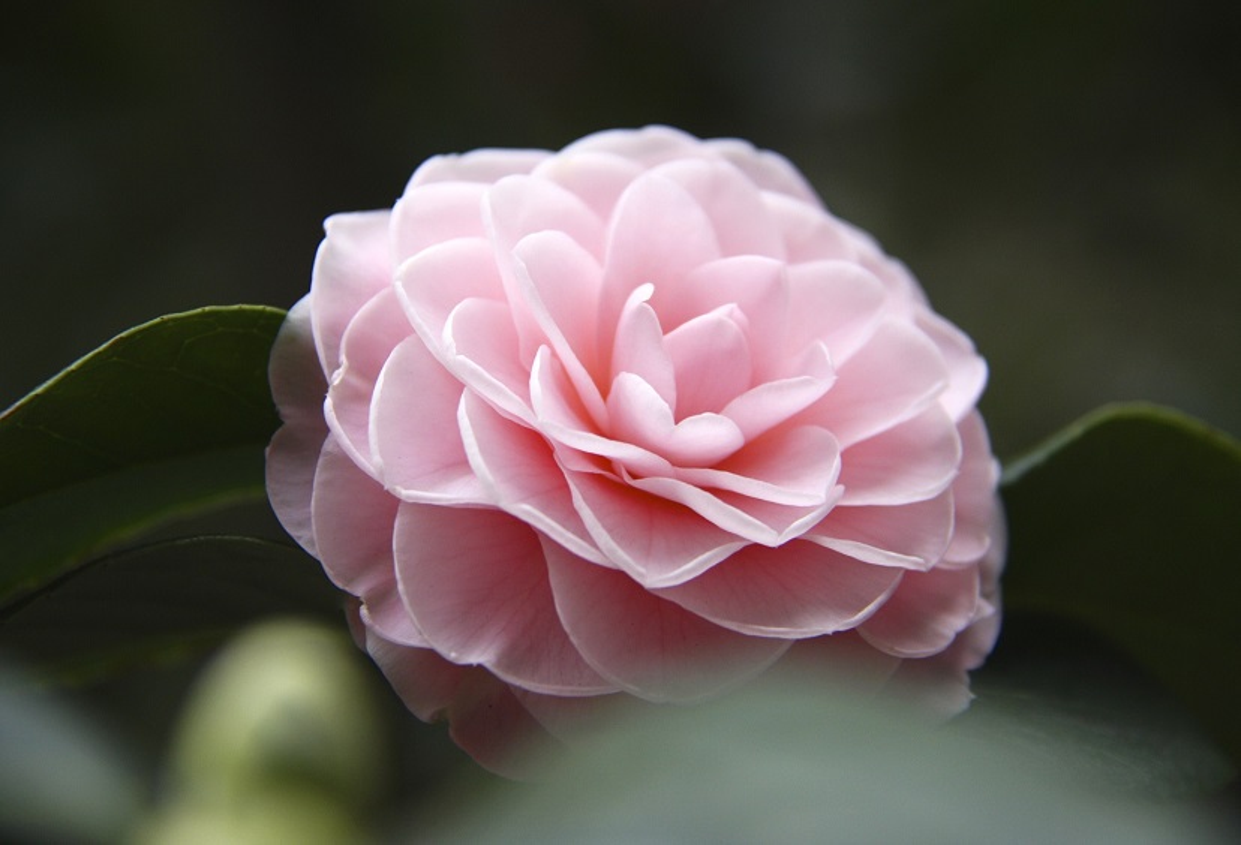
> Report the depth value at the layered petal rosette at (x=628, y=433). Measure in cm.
The layered petal rosette at (x=628, y=433) has a depth from the camera of 19.9 cm.
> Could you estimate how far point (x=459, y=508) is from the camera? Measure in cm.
Point (x=459, y=508) lies at roughly 19.2 cm from the camera.
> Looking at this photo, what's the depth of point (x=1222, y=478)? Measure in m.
From the viewpoint of this photo, point (x=1222, y=478) is 0.243 m away.
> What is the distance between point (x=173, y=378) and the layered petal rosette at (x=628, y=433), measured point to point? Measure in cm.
The segment joining point (x=173, y=378) and the layered petal rosette at (x=628, y=433) has a length of 5.9 cm.
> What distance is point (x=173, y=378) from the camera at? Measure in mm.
The camera sees point (x=173, y=378) at a depth of 212 mm.
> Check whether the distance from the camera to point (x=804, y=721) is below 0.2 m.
Yes
